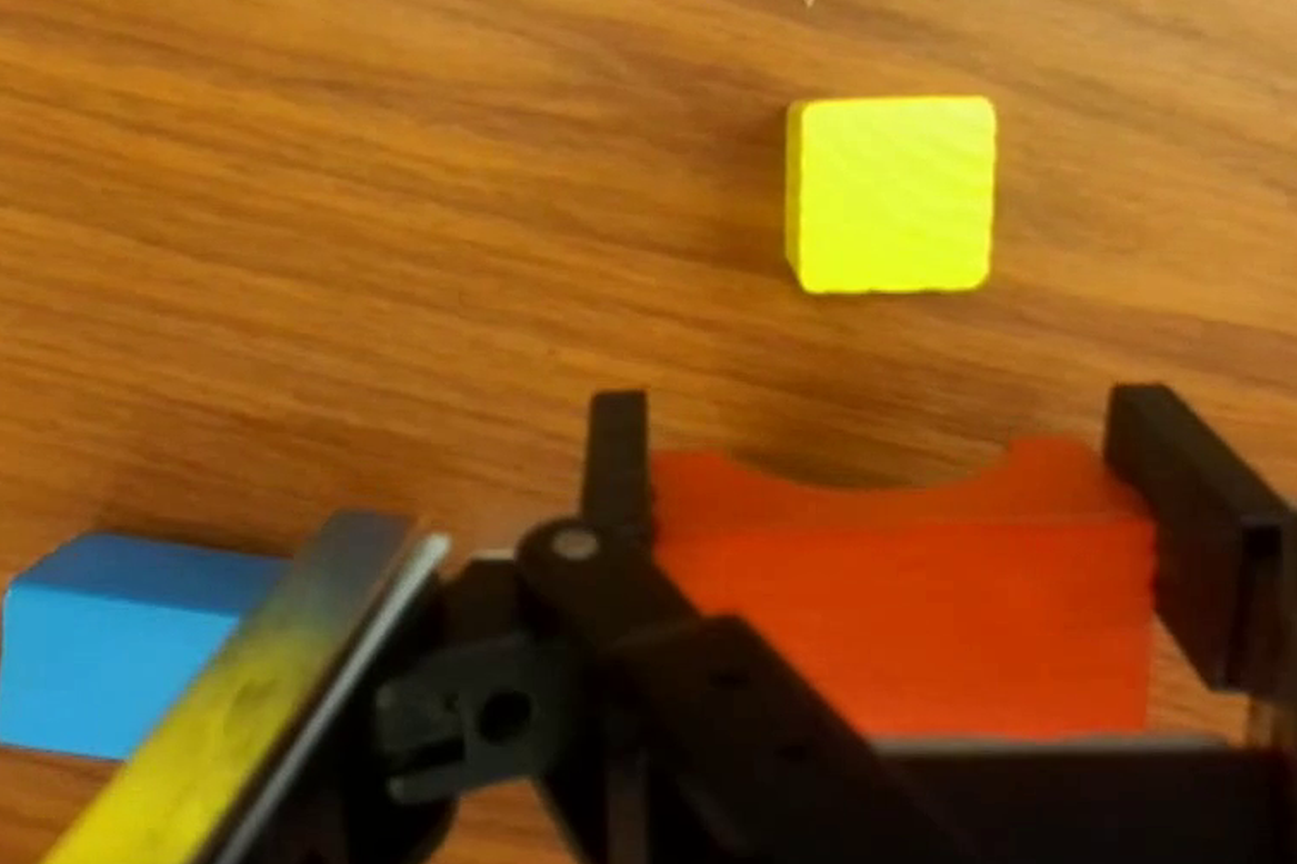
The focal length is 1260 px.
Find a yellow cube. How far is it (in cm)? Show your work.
Pixel: (894, 196)
Opposite edges: (785, 195), (995, 195)
Size in pixels = 995 - 785 = 210 px
Actual size ≈ 3.2 cm
Distance = focal length * actual size / size in pixels = 1260 * 3.2 / 210 = 19.2 cm
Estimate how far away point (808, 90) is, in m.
0.218
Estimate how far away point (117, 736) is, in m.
0.208
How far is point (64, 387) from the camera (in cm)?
23.1
